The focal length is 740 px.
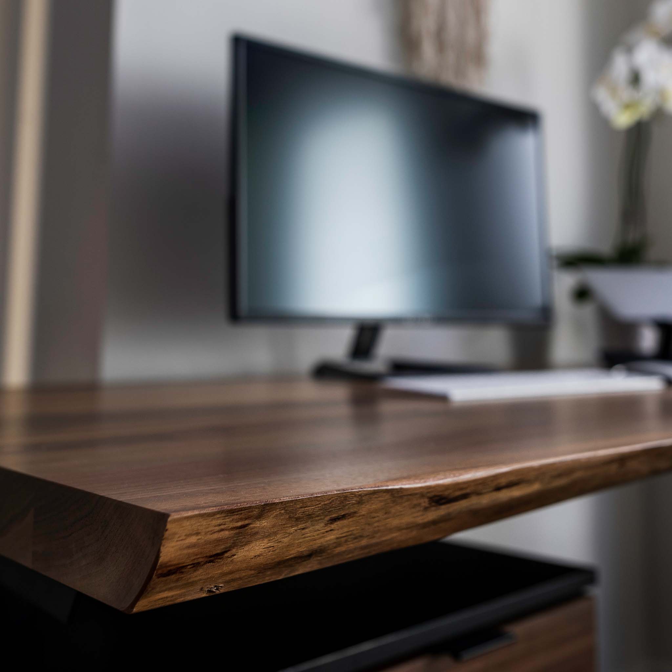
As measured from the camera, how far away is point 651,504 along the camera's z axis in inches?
75.9

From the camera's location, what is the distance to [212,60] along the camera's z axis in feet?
3.89

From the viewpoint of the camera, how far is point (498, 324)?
4.12 feet

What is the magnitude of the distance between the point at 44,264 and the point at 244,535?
3.49 feet

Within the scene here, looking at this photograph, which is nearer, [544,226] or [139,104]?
[139,104]

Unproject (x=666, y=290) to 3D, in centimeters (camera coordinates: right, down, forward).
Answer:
(61, -8, 135)

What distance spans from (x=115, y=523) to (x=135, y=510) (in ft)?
0.05

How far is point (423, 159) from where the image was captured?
115 centimetres

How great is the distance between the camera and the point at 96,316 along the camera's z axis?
3.54 ft

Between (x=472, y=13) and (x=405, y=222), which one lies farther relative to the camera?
(x=472, y=13)

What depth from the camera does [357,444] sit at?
0.45 m

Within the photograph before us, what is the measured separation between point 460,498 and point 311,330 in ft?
3.13

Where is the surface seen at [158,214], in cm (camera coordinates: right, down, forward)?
(-27, -18, 112)

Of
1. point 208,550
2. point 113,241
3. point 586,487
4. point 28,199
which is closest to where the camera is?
point 208,550

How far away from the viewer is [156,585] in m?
0.26

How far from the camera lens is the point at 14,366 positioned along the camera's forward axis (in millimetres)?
1328

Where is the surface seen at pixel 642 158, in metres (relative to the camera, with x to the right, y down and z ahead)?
(0.82, -0.47, 1.97)

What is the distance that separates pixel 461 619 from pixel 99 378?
0.66 meters

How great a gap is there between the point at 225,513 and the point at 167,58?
1013 millimetres

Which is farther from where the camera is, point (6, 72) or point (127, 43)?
point (6, 72)

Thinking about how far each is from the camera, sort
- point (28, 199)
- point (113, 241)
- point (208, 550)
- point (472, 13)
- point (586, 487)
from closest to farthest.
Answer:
point (208, 550) → point (586, 487) → point (113, 241) → point (28, 199) → point (472, 13)

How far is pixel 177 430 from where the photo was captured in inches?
20.0

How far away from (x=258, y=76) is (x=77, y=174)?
357 mm
